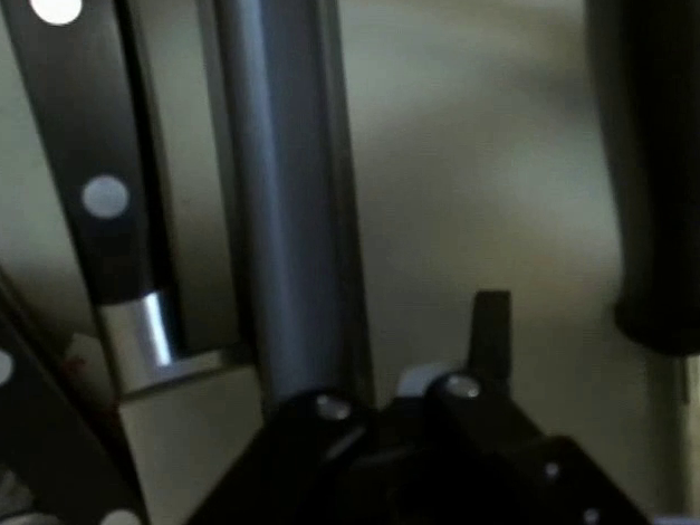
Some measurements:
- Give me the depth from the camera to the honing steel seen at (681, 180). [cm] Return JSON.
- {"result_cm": 15.6}
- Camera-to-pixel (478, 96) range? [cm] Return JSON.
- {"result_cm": 17.3}
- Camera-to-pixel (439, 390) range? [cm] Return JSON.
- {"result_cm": 12.2}
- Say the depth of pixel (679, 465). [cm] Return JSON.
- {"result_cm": 18.5}
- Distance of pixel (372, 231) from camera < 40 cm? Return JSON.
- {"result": true}
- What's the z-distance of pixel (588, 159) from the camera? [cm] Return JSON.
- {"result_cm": 17.5}
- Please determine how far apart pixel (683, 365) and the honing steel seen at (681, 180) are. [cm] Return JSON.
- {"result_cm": 4.2}
